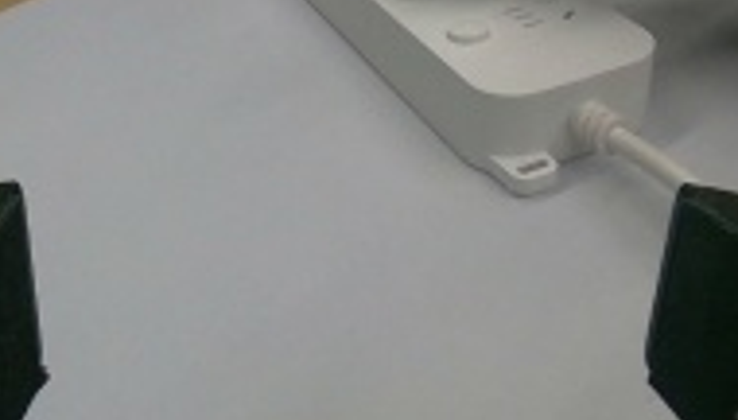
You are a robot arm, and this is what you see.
Query: If I'm looking through this camera, how far away is point 712,56?
Result: About 35 centimetres.
Query: Please report how much more distance separates the camera from point 1,149 than from point 506,215.
Result: 5 centimetres behind.
Query: Please tell me the depth of point 732,223 as seen from the camera.
Result: Approximately 10 centimetres.
Query: Checking: how far is the strip near 491,29 from my camera right now?
Result: Its depth is about 31 centimetres.
Query: From the camera's point of view, is point 95,60 or point 374,250 farther away?
Result: Point 95,60, by depth.
Query: Checking: how far is point 495,200 from my camera right now?
Result: Depth: 29 centimetres.
